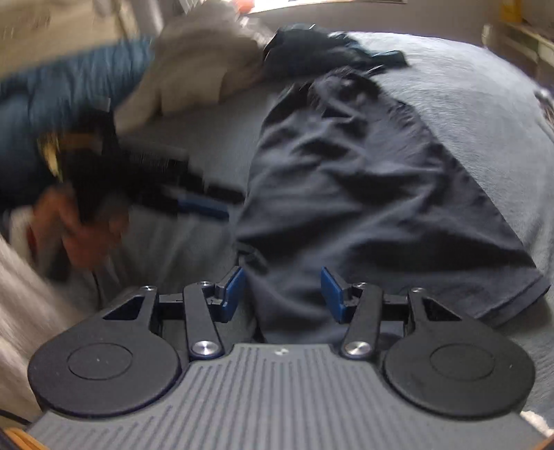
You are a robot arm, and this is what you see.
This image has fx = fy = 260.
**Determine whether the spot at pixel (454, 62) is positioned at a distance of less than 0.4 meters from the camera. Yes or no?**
no

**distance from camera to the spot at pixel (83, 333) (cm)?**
4.9 centimeters

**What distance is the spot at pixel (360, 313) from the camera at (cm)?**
7.5 centimeters

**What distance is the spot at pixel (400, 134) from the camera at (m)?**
0.336 meters

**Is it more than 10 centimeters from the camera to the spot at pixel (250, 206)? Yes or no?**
yes

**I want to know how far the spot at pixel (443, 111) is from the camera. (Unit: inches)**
15.0 inches

